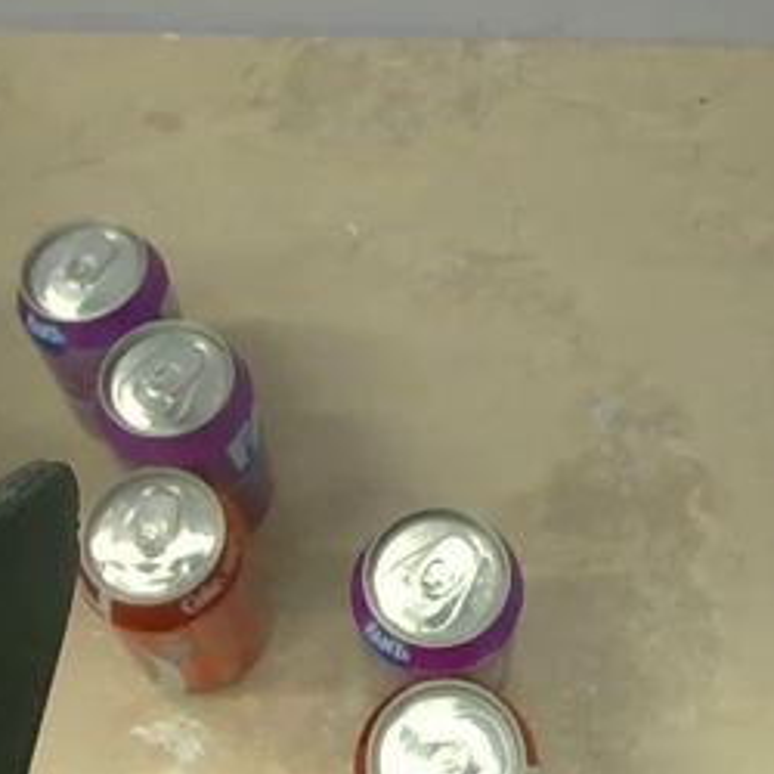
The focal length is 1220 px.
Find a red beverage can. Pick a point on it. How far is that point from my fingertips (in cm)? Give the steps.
Where the fingertips would meet: pixel (438, 480), depth ~ 15.0 cm
Red beverage can: pixel (168, 580), depth ~ 44.9 cm
Ahead = object depth - fingertip depth = 44.9 - 15.0 = 29.9 cm
Right of the fingertips ~ -10.2 cm
Down from the fingertips ~ 6.9 cm
Straight-line distance = sqrt(ahead**2 + right**2 + down**2) = sqrt(29.9**2 + (-10.2)**2 + 6.9**2) = 32.3 cm
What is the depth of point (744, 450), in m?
0.60
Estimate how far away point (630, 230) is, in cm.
66.6
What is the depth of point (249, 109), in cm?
71.0
